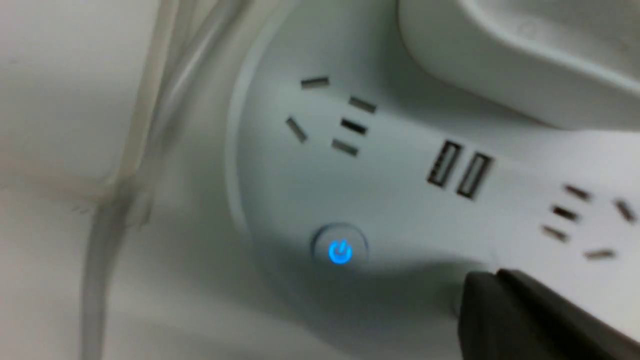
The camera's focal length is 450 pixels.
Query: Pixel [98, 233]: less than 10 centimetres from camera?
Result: no
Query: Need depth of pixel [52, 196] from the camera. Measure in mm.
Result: Roughly 163 millimetres.
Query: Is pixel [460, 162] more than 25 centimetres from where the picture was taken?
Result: no
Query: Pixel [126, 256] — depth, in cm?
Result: 16.7 centimetres from the camera.
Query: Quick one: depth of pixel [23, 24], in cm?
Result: Close to 11.6 centimetres.
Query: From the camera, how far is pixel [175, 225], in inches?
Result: The camera is 6.4 inches from pixel [175, 225].
